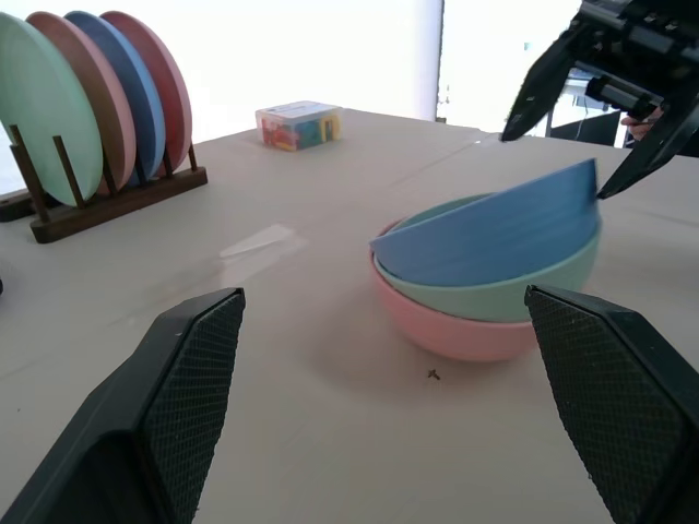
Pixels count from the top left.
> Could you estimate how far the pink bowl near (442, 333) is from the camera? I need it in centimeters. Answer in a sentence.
The pink bowl near (442, 333) has a depth from the camera of 24.4 centimeters.
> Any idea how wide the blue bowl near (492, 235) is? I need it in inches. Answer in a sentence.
Measured across, the blue bowl near (492, 235) comes to 1.7 inches.
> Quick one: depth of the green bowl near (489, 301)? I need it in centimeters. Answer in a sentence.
The green bowl near (489, 301) has a depth from the camera of 22.3 centimeters.
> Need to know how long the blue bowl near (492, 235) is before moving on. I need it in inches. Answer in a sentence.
Measured end to end, the blue bowl near (492, 235) is approximately 4.6 inches.
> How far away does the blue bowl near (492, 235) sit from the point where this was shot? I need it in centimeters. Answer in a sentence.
The blue bowl near (492, 235) lies at roughly 21.3 centimeters from the camera.
